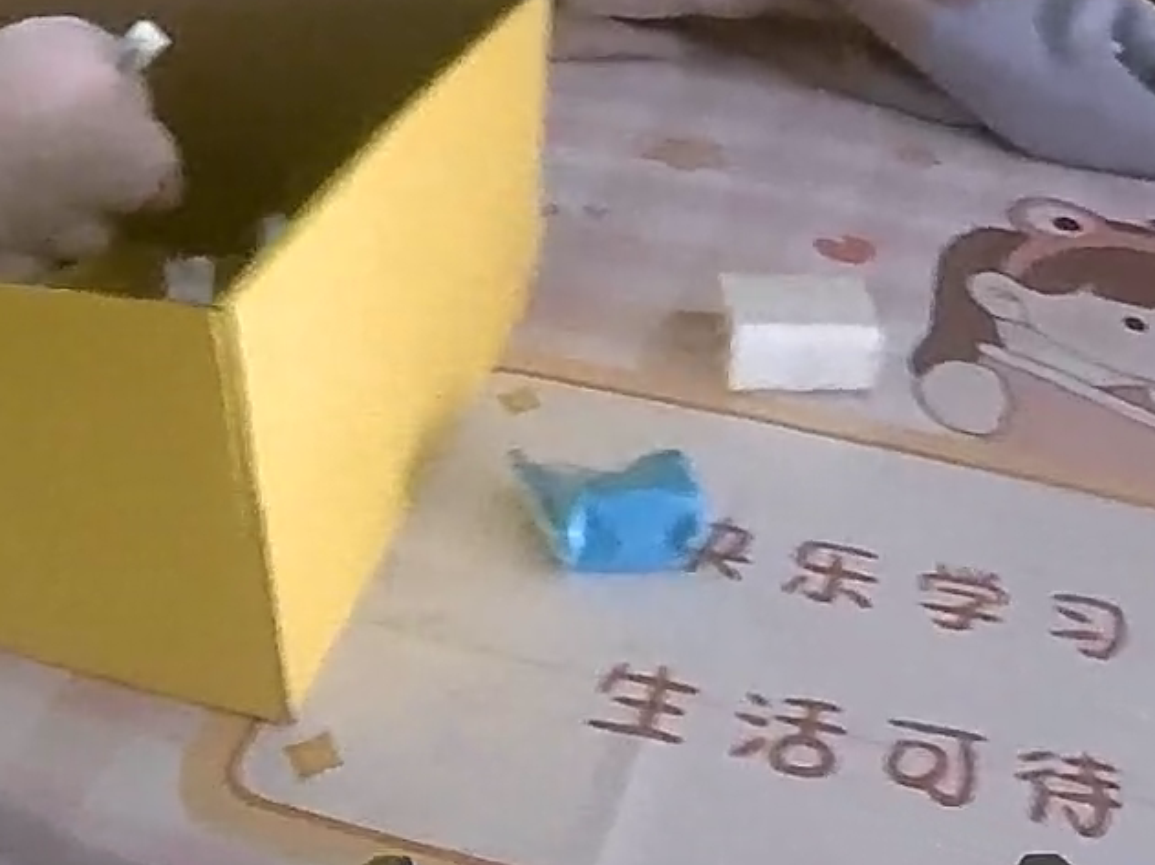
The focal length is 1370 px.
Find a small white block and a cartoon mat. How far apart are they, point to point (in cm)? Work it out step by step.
Small white block: at (795, 306), depth ≈ 44.4 cm
Cartoon mat: at (1121, 659), depth ≈ 37.0 cm
Gap in the image plane ≈ 14.1 cm
Depth gap = 44.4 - 37.0 = 7.4 cm
Distance = sqrt(gap in the image plane^2 + depth gap^2) = sqrt(14.1^2 + 7.4^2) = 15.9 cm
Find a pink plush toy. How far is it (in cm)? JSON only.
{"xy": [30, 174], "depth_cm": 36.7}
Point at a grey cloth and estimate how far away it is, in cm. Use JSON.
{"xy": [1121, 64], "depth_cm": 61.1}
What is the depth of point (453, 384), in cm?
40.6
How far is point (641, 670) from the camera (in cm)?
34.9
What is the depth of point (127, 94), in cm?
37.6
